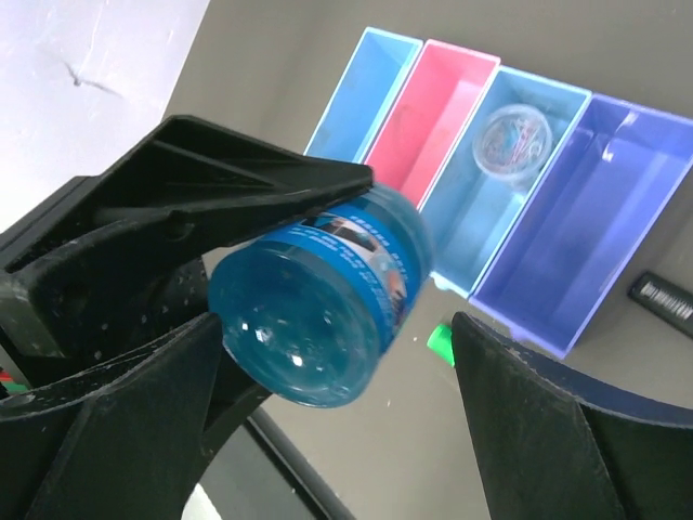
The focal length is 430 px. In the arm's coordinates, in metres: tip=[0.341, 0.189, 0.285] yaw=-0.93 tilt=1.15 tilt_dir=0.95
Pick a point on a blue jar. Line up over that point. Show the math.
Blue jar: at (316, 298)
Where the gripper would land: (335, 321)
Offset right in the image ~ 0.009 m, after correcting for the viewing angle (in raw pixels, the point is left of the landing spot)
Offset up in the image ~ 0.006 m
Image right, in the arm's axes = (cos(yaw), sin(yaw)) = (cos(-0.93), sin(-0.93)) = (0.598, -0.802)
Image up, in the arm's axes = (-sin(yaw), cos(yaw)) = (0.802, 0.598)
Move = offset right * image right + offset up * image up = 0.009 * (0.598, -0.802) + 0.006 * (0.802, 0.598) = (0.010, -0.004) m
Target = tip + move = (0.341, 0.189) + (0.010, -0.004) = (0.351, 0.185) m
Length of the move = sqrt(0.010**2 + (-0.004)**2) = 0.011 m
Lined up before the move (within 0.02 m)? 0.011 < 0.02, so yes
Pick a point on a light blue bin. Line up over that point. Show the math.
Light blue bin: at (470, 211)
Where the gripper would land: (335, 321)
Offset right in the image ~ -0.027 m, after correcting for the viewing angle (in raw pixels, the point is right of the landing spot)
Offset up in the image ~ 0.113 m
Image right, in the arm's axes = (cos(yaw), sin(yaw)) = (cos(-0.93), sin(-0.93)) = (0.598, -0.802)
Image up, in the arm's axes = (-sin(yaw), cos(yaw)) = (0.802, 0.598)
Move = offset right * image right + offset up * image up = -0.027 * (0.598, -0.802) + 0.113 * (0.802, 0.598) = (0.074, 0.089) m
Target = tip + move = (0.341, 0.189) + (0.074, 0.089) = (0.415, 0.278) m
Length of the move = sqrt(0.074**2 + 0.089**2) = 0.116 m
Lined up before the move (within 0.02 m)? 0.116 >= 0.02, so no
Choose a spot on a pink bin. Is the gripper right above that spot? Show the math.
Pink bin: at (448, 81)
Where the gripper would land: (335, 321)
Offset right in the image ~ -0.035 m, after correcting for the viewing angle (in raw pixels, the point is right of the landing spot)
Offset up in the image ~ 0.238 m
Image right, in the arm's axes = (cos(yaw), sin(yaw)) = (cos(-0.93), sin(-0.93)) = (0.598, -0.802)
Image up, in the arm's axes = (-sin(yaw), cos(yaw)) = (0.802, 0.598)
Move = offset right * image right + offset up * image up = -0.035 * (0.598, -0.802) + 0.238 * (0.802, 0.598) = (0.170, 0.170) m
Target = tip + move = (0.341, 0.189) + (0.170, 0.170) = (0.511, 0.359) m
Length of the move = sqrt(0.170**2 + 0.170**2) = 0.240 m
Lined up (within 0.02 m)? 0.240 >= 0.02, so no
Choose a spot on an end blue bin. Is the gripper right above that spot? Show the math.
End blue bin: at (598, 200)
Where the gripper would land: (335, 321)
Offset right in the image ~ 0.078 m
Offset up in the image ~ 0.105 m
Image right, in the arm's axes = (cos(yaw), sin(yaw)) = (cos(-0.93), sin(-0.93)) = (0.598, -0.802)
Image up, in the arm's axes = (-sin(yaw), cos(yaw)) = (0.802, 0.598)
Move = offset right * image right + offset up * image up = 0.078 * (0.598, -0.802) + 0.105 * (0.802, 0.598) = (0.131, 0.000) m
Target = tip + move = (0.341, 0.189) + (0.131, 0.000) = (0.472, 0.189) m
Length of the move = sqrt(0.131**2 + 0.000**2) = 0.131 m
Lined up (within 0.02 m)? 0.131 >= 0.02, so no
